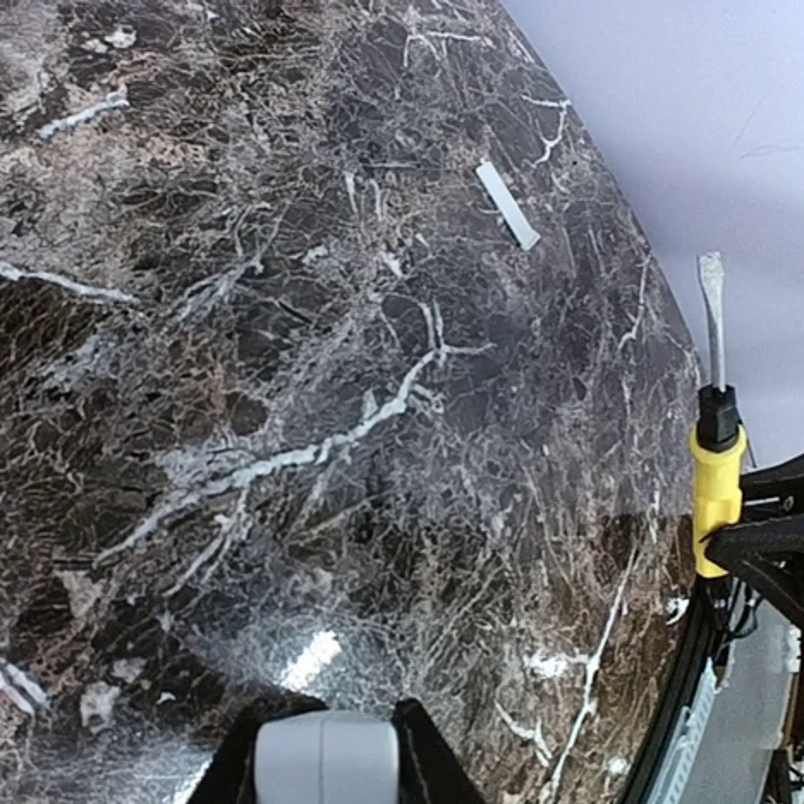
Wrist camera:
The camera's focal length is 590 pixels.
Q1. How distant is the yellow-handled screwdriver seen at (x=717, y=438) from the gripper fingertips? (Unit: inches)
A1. ~5.4 in.

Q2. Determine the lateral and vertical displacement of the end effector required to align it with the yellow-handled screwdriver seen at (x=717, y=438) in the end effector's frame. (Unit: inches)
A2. Right 4.5 in / up 0.8 in.

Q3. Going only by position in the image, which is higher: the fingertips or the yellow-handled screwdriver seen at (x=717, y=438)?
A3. The yellow-handled screwdriver seen at (x=717, y=438).

